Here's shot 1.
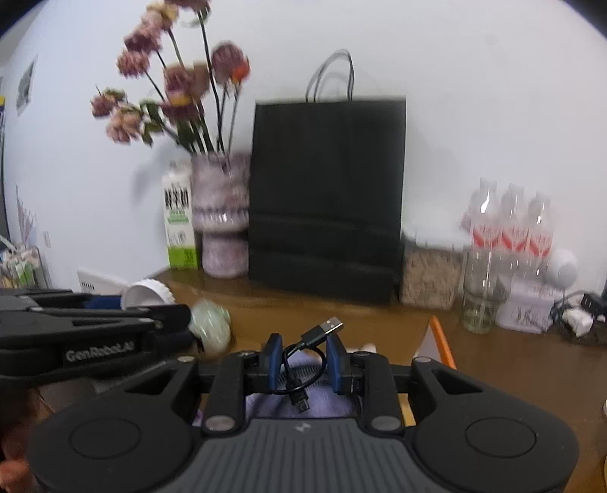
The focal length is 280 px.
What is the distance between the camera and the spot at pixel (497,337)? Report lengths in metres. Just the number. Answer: 0.343
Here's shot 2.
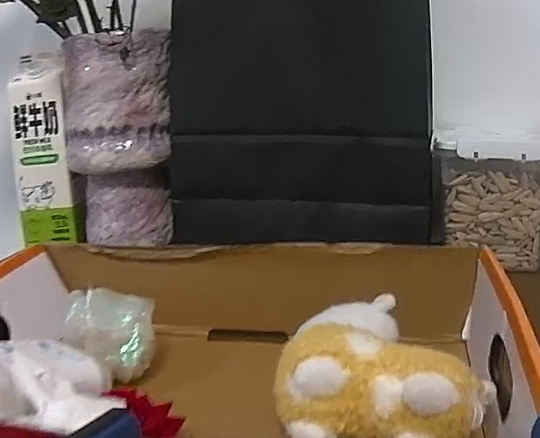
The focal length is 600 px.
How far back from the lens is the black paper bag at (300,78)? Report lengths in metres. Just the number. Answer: 0.537
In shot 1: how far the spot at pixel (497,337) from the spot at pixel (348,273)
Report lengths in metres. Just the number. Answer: 0.261
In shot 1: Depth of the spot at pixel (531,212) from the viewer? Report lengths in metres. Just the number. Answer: 0.383
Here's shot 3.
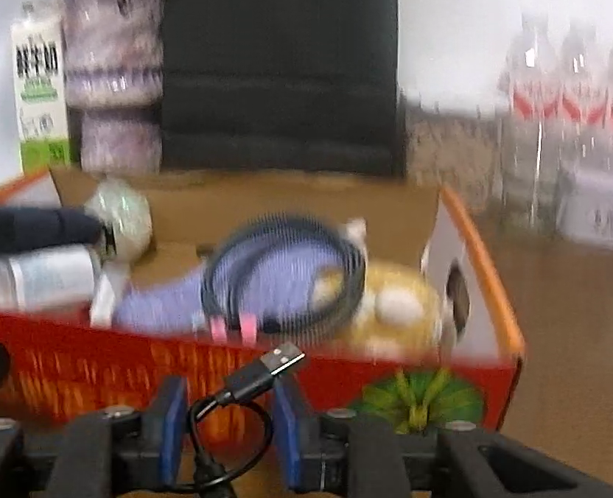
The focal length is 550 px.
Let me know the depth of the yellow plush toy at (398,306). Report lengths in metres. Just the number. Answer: 0.280
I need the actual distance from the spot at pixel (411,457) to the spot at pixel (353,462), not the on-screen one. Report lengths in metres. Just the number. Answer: 0.017
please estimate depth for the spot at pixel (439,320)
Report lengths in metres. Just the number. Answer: 0.290
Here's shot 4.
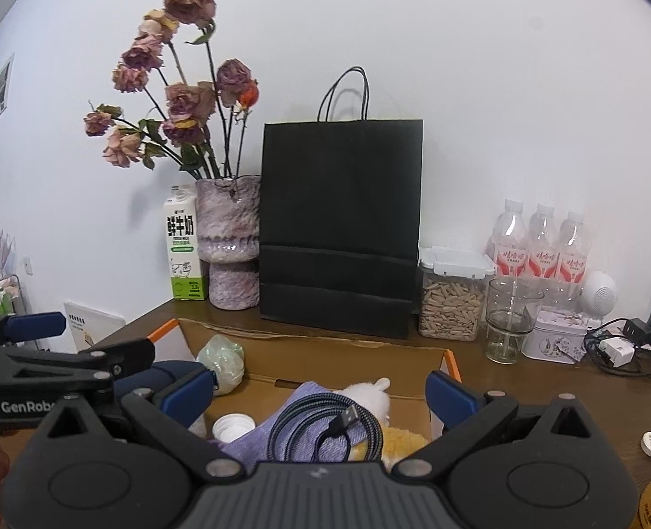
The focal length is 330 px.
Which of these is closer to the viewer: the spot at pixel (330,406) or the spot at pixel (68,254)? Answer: spot at pixel (330,406)
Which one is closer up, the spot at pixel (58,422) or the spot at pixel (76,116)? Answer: spot at pixel (58,422)
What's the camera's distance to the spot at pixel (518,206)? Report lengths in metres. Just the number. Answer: 0.452
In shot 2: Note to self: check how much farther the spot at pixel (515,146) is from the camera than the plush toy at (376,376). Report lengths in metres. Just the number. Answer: 0.223
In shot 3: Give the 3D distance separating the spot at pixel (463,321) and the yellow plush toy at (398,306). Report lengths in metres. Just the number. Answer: 0.041
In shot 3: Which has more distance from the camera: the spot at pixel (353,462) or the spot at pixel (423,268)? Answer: spot at pixel (423,268)
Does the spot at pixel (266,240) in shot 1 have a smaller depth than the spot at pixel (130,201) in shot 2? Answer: yep
